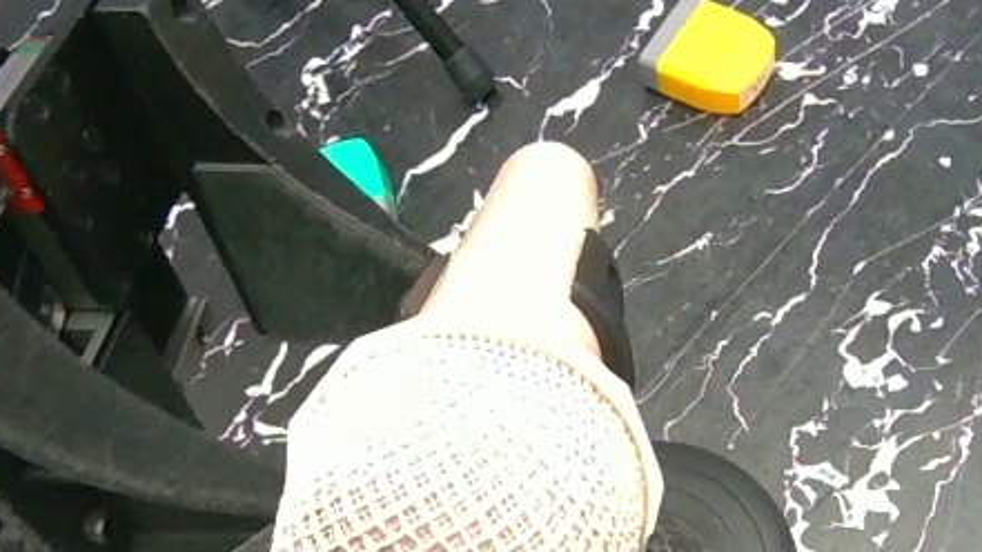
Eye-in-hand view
Planning a pinch grasp: is the small yellow block narrower than the 7.3 centimetres finger gap? Return a boolean.

True

So how far away from us is the tripod in this picture? Say it as you would aloud.

Forty-seven centimetres.

the beige microphone vs the small yellow block, which is further away

The small yellow block.

